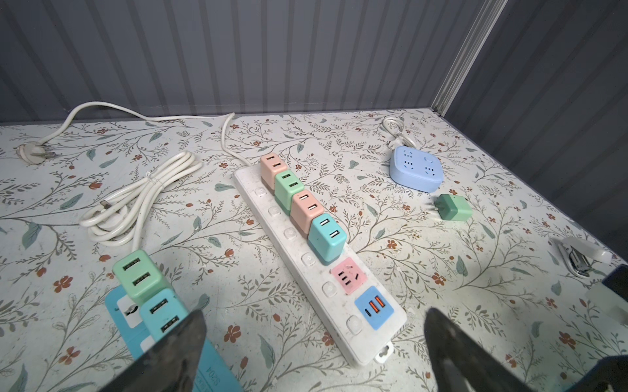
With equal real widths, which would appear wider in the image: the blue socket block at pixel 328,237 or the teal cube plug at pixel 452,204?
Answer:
the blue socket block
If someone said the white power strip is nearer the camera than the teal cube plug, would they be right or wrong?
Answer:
right
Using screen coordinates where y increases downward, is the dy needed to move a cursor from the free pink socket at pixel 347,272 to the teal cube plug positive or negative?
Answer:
negative
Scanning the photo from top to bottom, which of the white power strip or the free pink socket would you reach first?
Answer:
the free pink socket
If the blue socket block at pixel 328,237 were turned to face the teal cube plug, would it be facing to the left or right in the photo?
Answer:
right
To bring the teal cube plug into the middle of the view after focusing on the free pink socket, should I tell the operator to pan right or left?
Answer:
right
